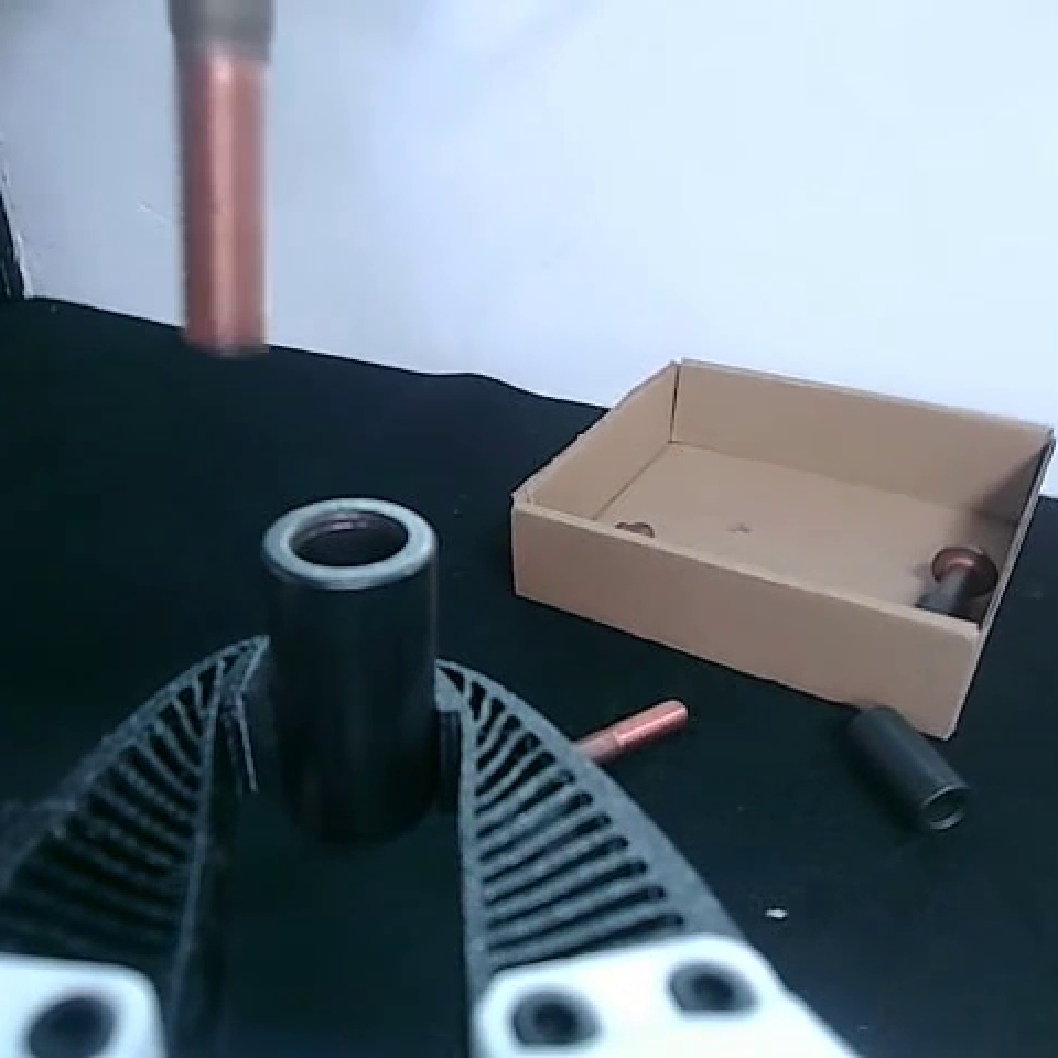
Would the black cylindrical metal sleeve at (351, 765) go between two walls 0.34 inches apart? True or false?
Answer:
false
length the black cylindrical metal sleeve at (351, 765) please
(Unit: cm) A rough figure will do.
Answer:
Lengthwise, the black cylindrical metal sleeve at (351, 765) comes in at around 4 centimeters.
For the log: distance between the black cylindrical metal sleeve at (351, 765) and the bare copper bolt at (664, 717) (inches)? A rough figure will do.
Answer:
The estimated distance from the bare copper bolt at (664, 717) to the black cylindrical metal sleeve at (351, 765) is 9 inches.
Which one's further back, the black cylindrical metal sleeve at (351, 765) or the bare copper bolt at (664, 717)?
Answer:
Of the pair the black cylindrical metal sleeve at (351, 765) and the bare copper bolt at (664, 717), the one farther out is the bare copper bolt.
